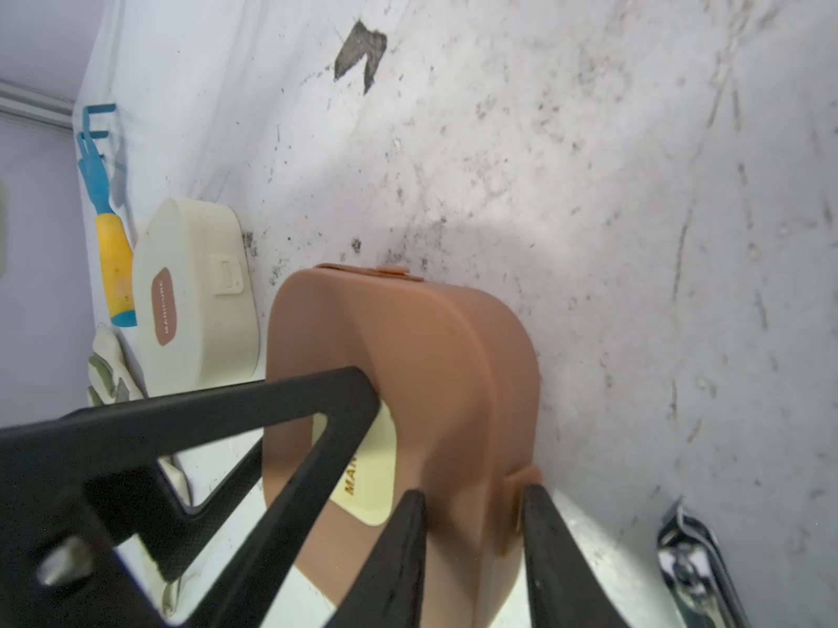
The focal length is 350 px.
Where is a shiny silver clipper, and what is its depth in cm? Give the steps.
Location: (693, 554)
Edges: (664, 582), (723, 560)
Apparent size = sqrt((723 - 664)^2 + (582 - 560)^2) = 63 px
Real size ≈ 1.3 cm
Distance from the camera = focal length * real size / apparent size = 350 * 1.3 / 63 = 7.2 cm
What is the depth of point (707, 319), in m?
0.081
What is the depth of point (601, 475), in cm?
9.5
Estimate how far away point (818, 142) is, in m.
0.069
